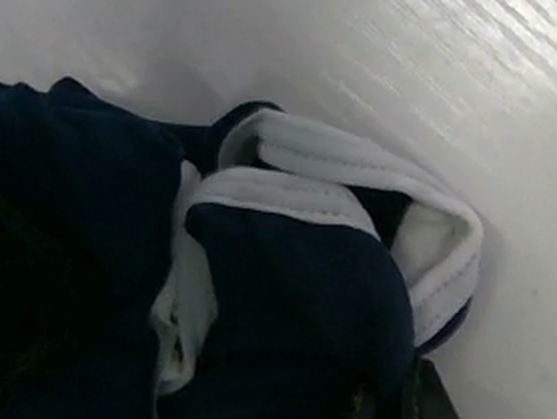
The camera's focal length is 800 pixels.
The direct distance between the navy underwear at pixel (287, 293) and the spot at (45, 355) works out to 40 millimetres.
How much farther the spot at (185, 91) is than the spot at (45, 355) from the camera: 21 millimetres.
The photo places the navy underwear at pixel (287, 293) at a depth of 138 millimetres.
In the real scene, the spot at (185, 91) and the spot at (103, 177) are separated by 26 millimetres, point to point.
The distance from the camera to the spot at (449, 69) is 139 millimetres.
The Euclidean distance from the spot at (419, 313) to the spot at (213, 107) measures 54 millimetres.
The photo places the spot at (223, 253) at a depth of 142 millimetres.
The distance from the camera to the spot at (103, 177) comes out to 140 millimetres.
